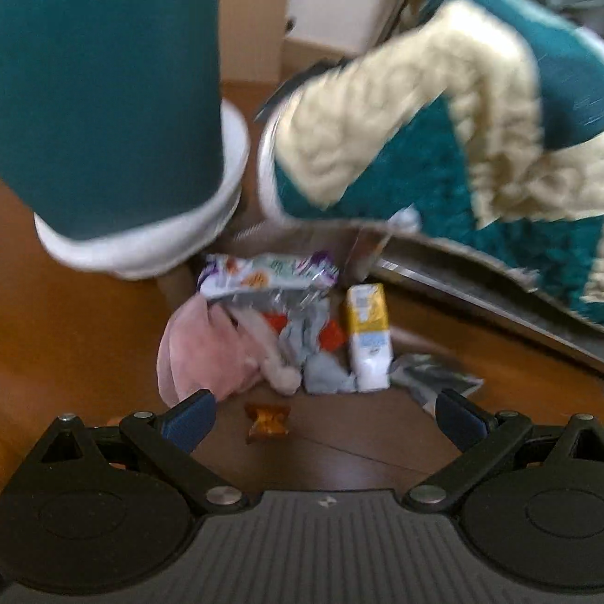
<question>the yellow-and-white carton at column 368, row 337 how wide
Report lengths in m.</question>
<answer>0.053 m</answer>
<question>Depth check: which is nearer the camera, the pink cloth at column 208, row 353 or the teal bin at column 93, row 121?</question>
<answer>The teal bin</answer>
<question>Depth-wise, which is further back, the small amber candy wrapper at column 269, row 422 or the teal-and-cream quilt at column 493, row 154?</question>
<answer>The small amber candy wrapper</answer>
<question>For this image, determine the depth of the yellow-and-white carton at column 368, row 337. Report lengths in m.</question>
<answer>0.426 m</answer>
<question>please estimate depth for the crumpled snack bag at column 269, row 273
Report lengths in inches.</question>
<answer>16.4 in</answer>
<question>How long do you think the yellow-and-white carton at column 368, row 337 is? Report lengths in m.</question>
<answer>0.136 m</answer>
